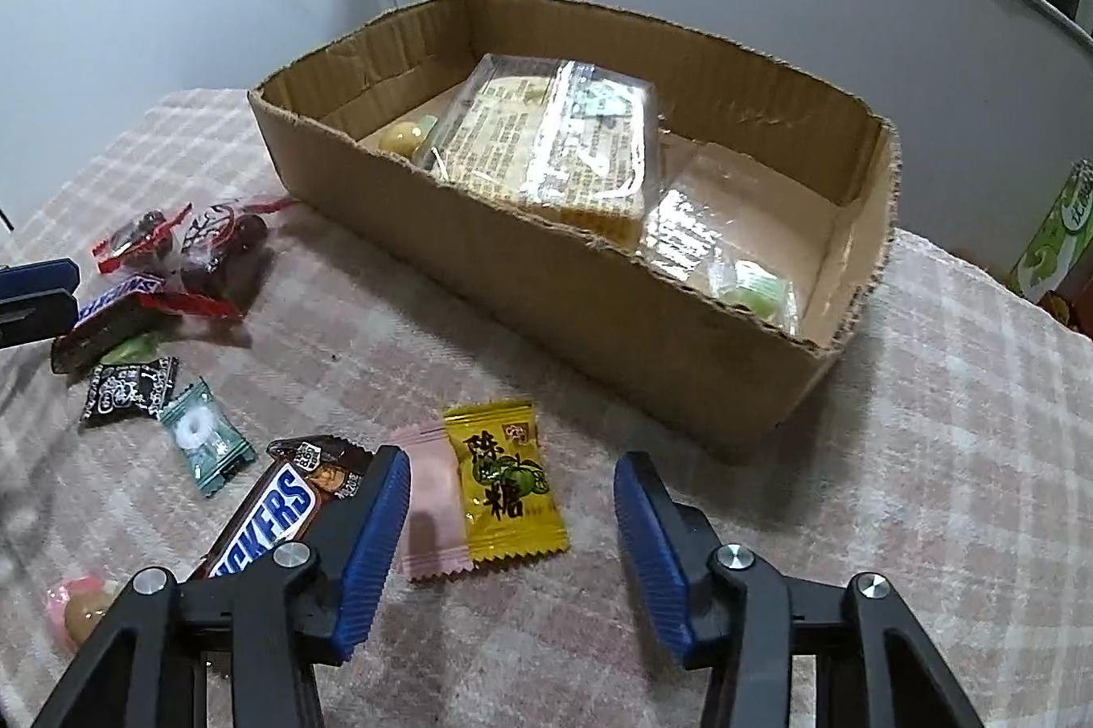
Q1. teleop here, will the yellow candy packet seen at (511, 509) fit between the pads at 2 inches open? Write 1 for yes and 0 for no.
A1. 1

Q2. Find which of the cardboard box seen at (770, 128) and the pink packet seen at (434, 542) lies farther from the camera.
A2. the cardboard box

